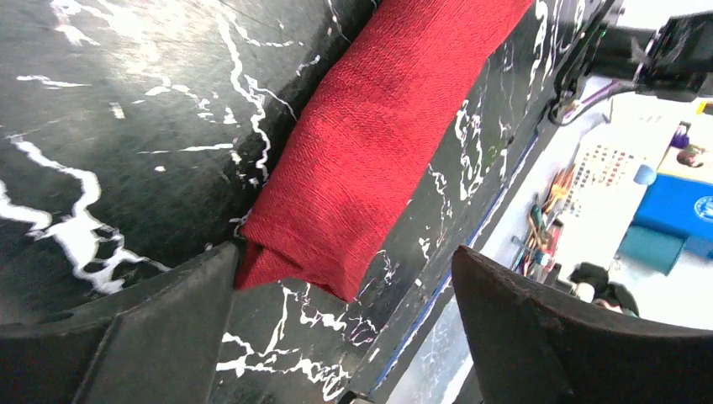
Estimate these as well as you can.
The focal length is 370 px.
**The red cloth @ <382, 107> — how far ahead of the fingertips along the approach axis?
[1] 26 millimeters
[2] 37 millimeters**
2

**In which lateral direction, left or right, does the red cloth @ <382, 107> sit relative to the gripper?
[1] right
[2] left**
1

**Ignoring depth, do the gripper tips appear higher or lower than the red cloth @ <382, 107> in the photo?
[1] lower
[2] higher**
1

